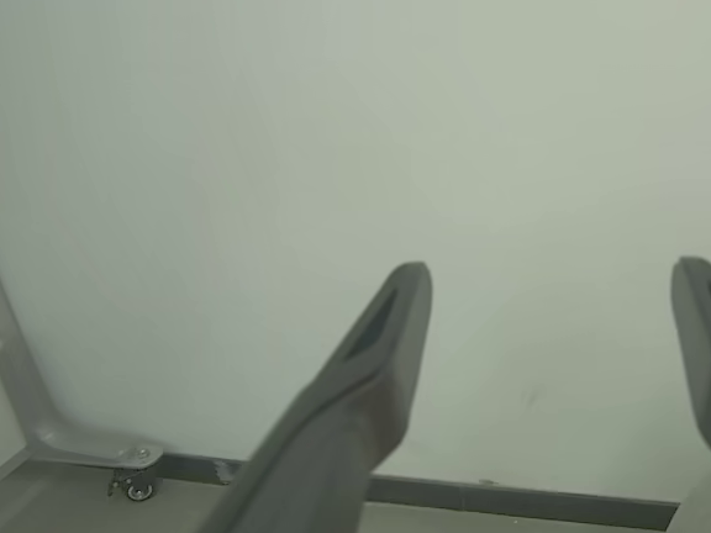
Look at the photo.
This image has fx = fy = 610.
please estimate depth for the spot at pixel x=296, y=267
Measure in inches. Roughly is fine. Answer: Close to 31 in.
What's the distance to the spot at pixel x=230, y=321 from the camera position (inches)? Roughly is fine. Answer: Depth: 34 in.
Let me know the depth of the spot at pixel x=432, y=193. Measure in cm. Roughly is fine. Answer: Around 67 cm.
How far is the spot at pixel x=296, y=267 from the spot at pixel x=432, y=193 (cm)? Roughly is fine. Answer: About 21 cm apart.
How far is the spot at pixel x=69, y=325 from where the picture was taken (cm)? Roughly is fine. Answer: It's about 99 cm away.
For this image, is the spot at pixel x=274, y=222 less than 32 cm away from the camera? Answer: No
